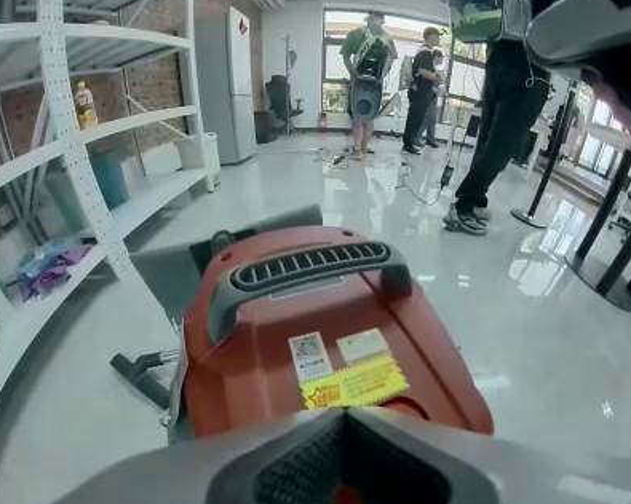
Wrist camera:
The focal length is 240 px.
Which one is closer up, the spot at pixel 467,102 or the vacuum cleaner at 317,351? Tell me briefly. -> Going with the vacuum cleaner at 317,351.
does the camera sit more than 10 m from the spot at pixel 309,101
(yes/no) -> No
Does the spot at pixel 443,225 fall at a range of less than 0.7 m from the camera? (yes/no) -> No
